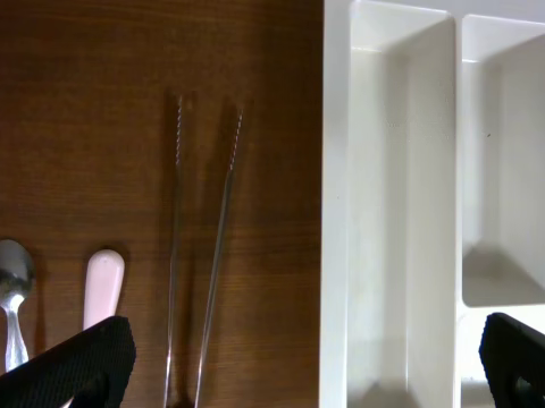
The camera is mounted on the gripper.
<question>Relative to the spoon at pixel (x=7, y=273), tell me if the thin metal utensil at pixel (x=229, y=176) is right or left in the image.
(A) left
(B) right</question>
<answer>B</answer>
<question>Which way, up or down in the image, would the spoon at pixel (x=7, y=273) have to slide to end up at the thin metal utensil at pixel (x=229, y=176)?
(A) up
(B) down</question>
<answer>A</answer>
